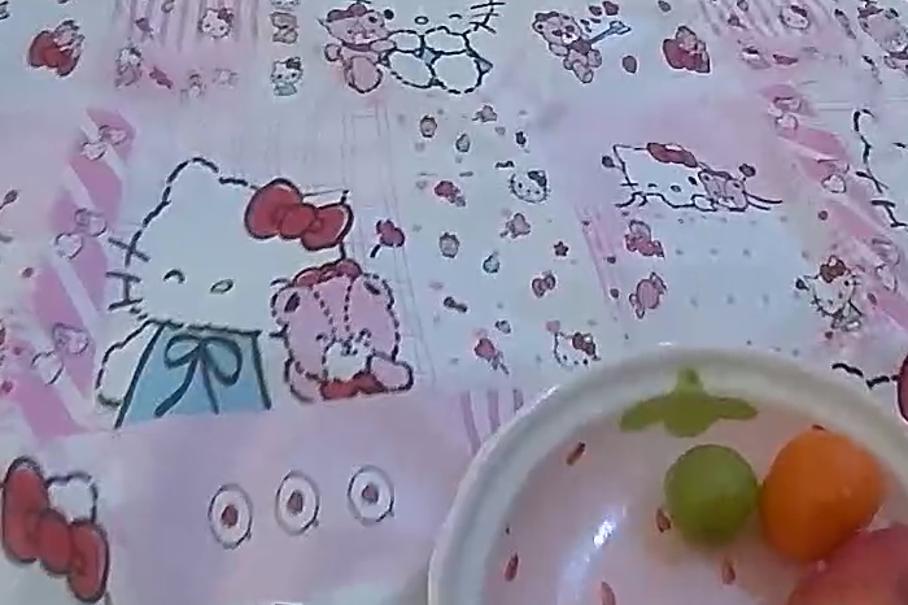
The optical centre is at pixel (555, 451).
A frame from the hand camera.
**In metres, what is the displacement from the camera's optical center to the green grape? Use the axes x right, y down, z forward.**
(0.047, 0.025, 0.253)

